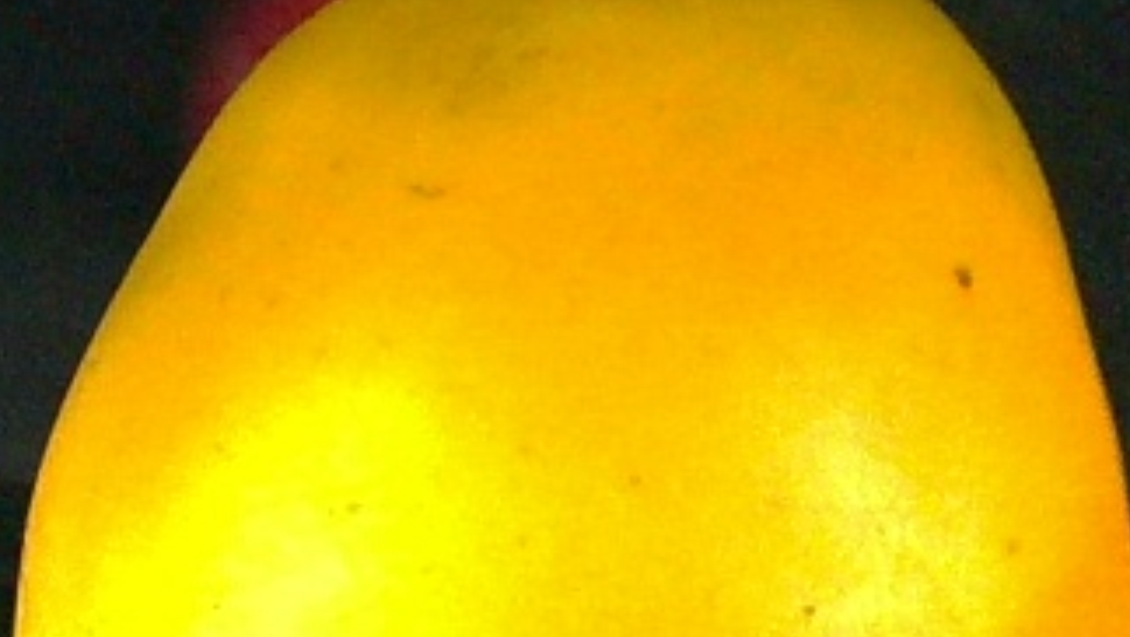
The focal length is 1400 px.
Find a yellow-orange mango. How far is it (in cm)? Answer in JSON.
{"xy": [596, 554], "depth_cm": 6.3}
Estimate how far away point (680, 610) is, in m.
0.06
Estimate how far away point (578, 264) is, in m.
0.07
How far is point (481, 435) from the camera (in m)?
0.06
